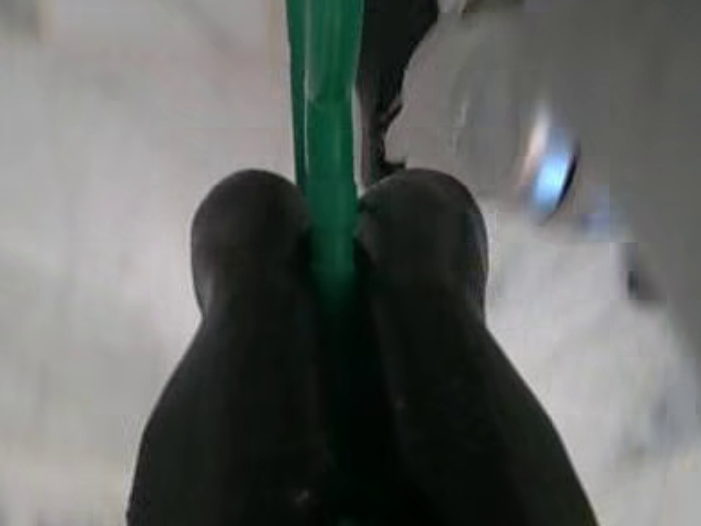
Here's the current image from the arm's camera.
1. Let me know the depth of the spot at pixel (499, 377).
The spot at pixel (499, 377) sits about 69 mm away.
2. Let me know the depth of the spot at pixel (572, 334).
The spot at pixel (572, 334) sits about 665 mm away.
3. Let me know the depth of the spot at pixel (567, 458).
The spot at pixel (567, 458) sits about 69 mm away.
4. Let me know the depth of the spot at pixel (662, 437).
The spot at pixel (662, 437) sits about 708 mm away.
